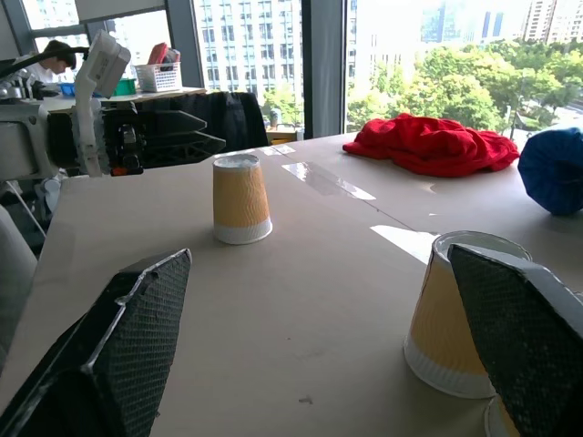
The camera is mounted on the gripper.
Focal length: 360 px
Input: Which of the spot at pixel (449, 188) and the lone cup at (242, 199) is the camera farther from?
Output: The spot at pixel (449, 188).
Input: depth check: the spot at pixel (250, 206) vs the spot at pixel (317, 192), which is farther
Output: The spot at pixel (317, 192).
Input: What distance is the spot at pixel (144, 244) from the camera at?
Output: 411 mm.
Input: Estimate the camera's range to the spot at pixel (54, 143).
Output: 297 mm.
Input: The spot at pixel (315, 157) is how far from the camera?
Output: 686 mm.
